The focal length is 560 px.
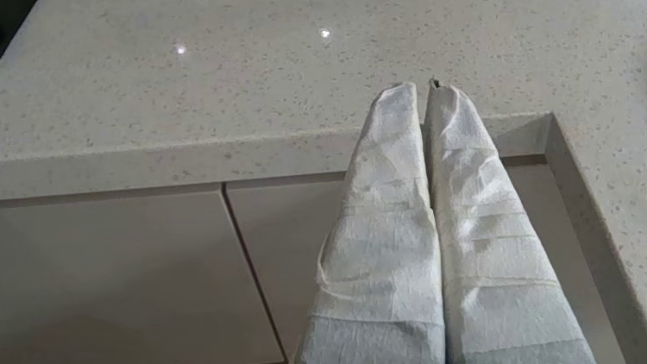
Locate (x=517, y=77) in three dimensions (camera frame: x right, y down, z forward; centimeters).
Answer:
(12.2, -6.6, 34.0)

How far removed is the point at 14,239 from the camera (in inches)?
14.45

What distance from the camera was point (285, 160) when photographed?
324mm

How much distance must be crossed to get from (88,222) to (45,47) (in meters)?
0.14

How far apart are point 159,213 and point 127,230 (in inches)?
1.07

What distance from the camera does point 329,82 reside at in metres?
0.36

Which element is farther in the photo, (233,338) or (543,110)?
(233,338)

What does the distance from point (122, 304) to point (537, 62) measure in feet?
1.14

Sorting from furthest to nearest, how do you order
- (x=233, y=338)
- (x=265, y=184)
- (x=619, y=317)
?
1. (x=233, y=338)
2. (x=265, y=184)
3. (x=619, y=317)

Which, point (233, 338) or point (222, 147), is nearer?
point (222, 147)

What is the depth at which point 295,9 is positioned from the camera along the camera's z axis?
1.366 ft

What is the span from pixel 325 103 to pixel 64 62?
0.19 metres

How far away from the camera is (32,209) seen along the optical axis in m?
0.34

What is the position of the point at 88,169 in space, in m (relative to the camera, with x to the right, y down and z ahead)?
(-0.135, -0.008, 0.329)

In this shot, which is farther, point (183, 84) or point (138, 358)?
point (138, 358)

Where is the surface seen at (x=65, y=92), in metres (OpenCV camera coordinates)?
(-0.167, -0.059, 0.367)

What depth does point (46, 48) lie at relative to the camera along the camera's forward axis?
39.7 centimetres

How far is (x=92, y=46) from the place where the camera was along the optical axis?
396 mm

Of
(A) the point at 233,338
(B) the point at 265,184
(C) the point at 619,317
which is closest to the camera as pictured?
(C) the point at 619,317

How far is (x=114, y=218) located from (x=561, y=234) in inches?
10.71

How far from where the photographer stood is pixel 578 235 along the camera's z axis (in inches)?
11.48

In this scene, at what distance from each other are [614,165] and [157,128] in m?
0.26

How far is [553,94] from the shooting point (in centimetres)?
32.4
